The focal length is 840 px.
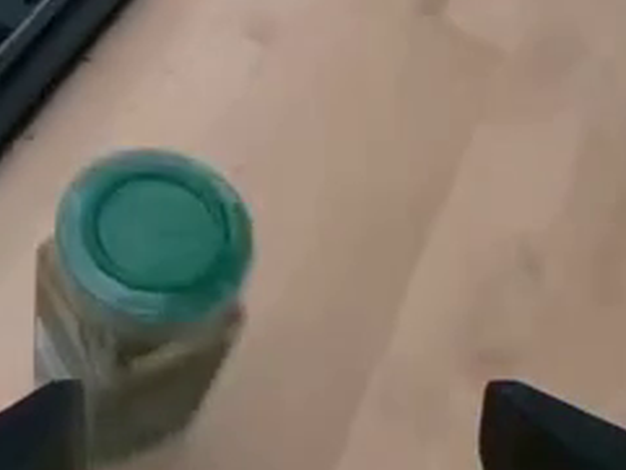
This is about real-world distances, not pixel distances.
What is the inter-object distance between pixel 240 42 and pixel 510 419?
0.293 meters

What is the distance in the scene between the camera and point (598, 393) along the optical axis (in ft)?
1.081

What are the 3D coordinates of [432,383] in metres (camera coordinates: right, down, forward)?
(0.042, 0.054, 0.310)

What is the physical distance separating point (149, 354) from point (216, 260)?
0.089ft

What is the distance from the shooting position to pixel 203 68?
0.356 meters

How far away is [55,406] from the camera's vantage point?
92 mm

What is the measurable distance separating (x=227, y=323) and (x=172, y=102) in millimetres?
166

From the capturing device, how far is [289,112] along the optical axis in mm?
357

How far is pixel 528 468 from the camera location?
0.096 metres

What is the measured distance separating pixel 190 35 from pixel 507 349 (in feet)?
0.603

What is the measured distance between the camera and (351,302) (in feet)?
1.043

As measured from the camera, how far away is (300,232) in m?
0.327

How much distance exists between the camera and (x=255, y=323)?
30.1 centimetres

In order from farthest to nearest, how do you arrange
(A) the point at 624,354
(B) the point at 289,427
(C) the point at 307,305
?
(A) the point at 624,354
(C) the point at 307,305
(B) the point at 289,427

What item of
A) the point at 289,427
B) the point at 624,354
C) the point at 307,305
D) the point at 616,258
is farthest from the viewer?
the point at 616,258

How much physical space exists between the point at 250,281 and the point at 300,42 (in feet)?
0.412

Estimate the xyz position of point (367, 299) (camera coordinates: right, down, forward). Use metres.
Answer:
(0.019, 0.025, 0.320)

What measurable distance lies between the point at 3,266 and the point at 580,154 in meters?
0.256

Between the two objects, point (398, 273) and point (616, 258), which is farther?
point (616, 258)

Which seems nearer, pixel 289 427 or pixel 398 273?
pixel 289 427

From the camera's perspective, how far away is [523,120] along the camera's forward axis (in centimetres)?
39.6

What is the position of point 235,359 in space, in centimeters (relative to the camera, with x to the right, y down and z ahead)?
(-2.8, 4.3, 29.0)

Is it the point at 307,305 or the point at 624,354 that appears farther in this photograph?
the point at 624,354
